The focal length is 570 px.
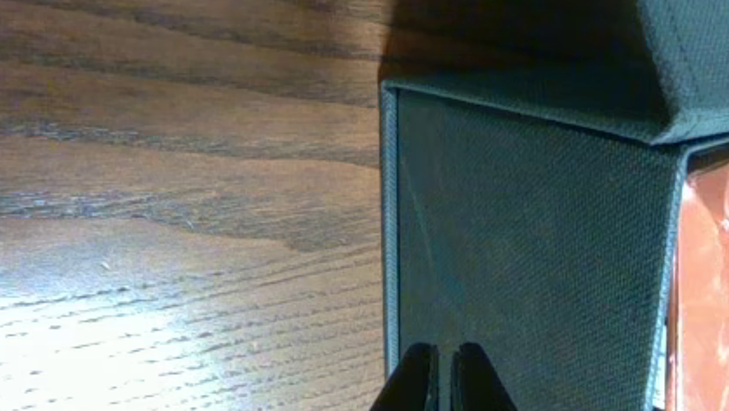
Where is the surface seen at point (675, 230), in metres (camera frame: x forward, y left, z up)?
(0.077, -0.045, -0.004)

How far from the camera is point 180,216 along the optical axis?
4.92 inches

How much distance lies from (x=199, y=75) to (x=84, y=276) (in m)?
0.046

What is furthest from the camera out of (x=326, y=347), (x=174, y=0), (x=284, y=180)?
(x=326, y=347)

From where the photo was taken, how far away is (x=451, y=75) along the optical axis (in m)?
0.136

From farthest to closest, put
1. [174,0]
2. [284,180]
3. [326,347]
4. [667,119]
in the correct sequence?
[326,347] > [284,180] > [174,0] > [667,119]

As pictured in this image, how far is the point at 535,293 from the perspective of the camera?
103 millimetres

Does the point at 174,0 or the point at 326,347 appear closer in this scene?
the point at 174,0

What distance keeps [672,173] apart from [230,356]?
0.108 m

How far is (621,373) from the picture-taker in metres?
0.088

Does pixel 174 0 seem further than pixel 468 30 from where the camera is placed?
No

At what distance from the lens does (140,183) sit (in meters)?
0.119

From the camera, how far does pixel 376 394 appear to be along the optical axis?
0.167 meters

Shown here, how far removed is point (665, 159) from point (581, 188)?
1.6 centimetres

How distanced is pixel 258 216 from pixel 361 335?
0.047m

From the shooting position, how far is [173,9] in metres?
0.112

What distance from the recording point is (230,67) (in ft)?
0.394

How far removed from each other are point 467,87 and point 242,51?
0.047 meters

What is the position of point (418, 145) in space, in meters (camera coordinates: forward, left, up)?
(0.130, -0.013, 0.014)

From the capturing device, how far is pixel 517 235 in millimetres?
105

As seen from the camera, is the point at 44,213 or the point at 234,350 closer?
the point at 44,213

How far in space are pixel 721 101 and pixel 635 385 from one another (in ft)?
0.151

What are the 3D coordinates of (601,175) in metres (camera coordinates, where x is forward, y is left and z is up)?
(0.084, -0.037, 0.005)
